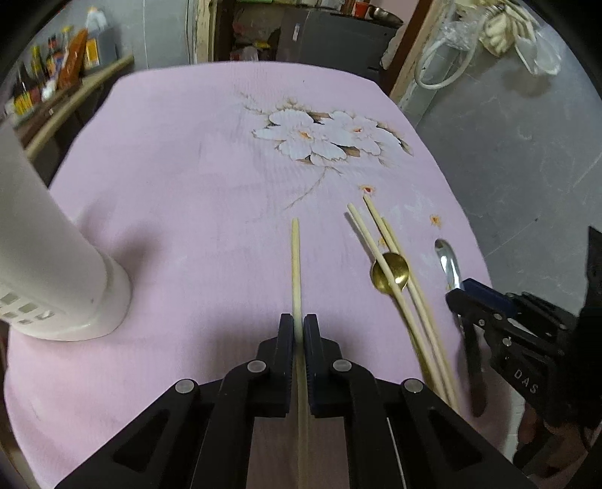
In this image, is the point at (247, 184) over 80 millimetres away from the camera? (Y/N)
Y

How far apart, point to point, are the point at (113, 225) and the point at (403, 239)?
That's roughly 228 millimetres.

Can you tell how far the gold spoon is from the camera? Not visible? Then just say "none".
Approximately 149 millimetres.

Where in the image can you see a single pale chopstick? Not visible? Then just say "none".
(296, 260)

Along the viewing direction, how far away is the pink flowered tablecloth at (196, 181)? Not visible? Then just say "none".
Around 163 millimetres.

